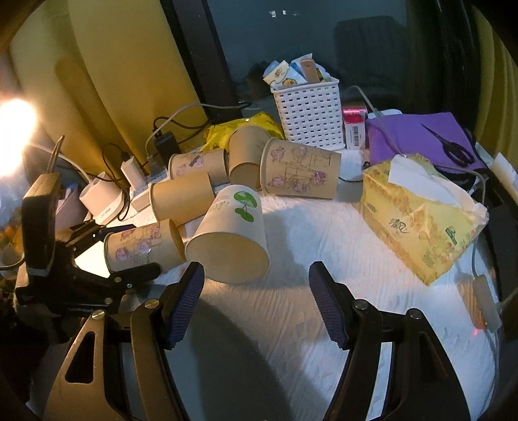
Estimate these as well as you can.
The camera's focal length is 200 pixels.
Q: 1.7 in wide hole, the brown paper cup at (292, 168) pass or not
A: no
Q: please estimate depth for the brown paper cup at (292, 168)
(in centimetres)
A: It's about 20.0 cm away.
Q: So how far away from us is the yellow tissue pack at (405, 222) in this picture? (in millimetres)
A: 131 mm.
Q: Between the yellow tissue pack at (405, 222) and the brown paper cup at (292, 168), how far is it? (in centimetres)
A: I get 12.2 cm.
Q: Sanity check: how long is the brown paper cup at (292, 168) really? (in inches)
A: Around 3.2 in long.
